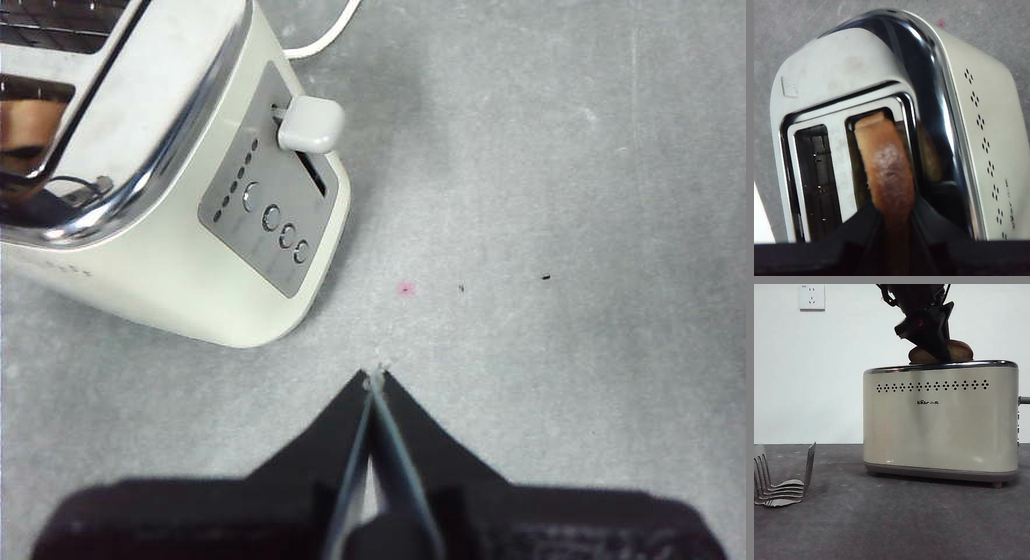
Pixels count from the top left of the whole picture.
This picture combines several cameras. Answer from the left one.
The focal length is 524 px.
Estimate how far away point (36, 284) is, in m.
0.418
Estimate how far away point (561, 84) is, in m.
0.378
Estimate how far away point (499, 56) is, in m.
0.399
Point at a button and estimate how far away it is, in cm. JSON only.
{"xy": [311, 123], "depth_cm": 24.4}
